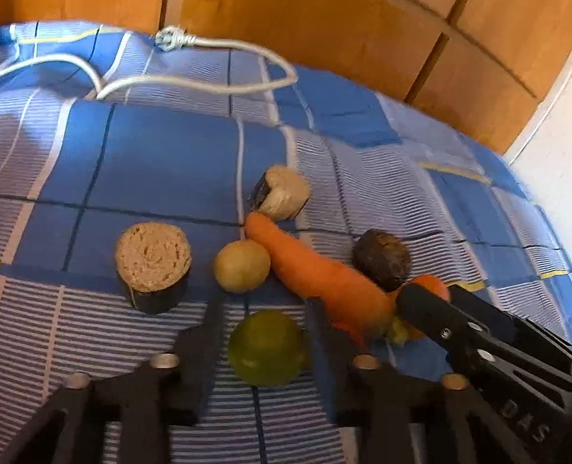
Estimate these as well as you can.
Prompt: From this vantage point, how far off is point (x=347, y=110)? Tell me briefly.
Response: Around 0.310 m.

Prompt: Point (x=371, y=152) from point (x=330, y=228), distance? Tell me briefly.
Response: About 0.117 m.

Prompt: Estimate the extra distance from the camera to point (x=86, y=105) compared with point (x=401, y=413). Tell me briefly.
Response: I'd say 0.104 m.

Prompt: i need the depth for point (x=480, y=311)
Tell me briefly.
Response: Close to 0.147 m.

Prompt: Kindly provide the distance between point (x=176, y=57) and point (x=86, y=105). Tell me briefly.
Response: Best guess: 0.148 m.

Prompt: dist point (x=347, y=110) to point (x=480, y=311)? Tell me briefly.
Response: ~0.250 m

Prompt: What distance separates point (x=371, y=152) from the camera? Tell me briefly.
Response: That's 0.274 m.

